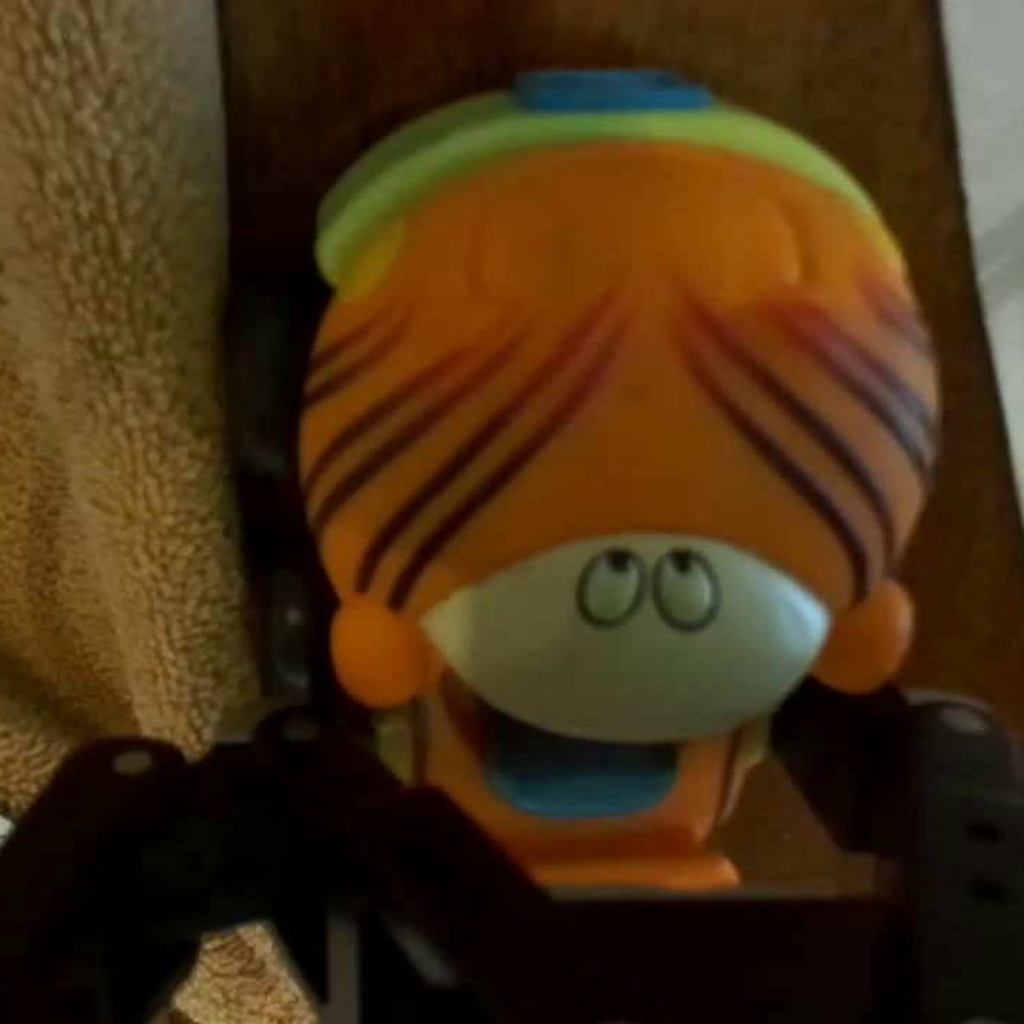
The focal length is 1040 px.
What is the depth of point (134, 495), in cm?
15.4
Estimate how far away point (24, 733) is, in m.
0.180
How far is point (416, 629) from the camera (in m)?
0.125
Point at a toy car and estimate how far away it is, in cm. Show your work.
Pixel: (619, 425)
Edge pixels: (297, 453), (925, 504)
Span in pixels = √((925 − 297)² + (504 − 453)²) = 630 px
Actual span ≈ 7.5 cm
Distance = focal length × actual span ÷ span in pixels = 1040 × 7.5 ÷ 630 = 12.4 cm
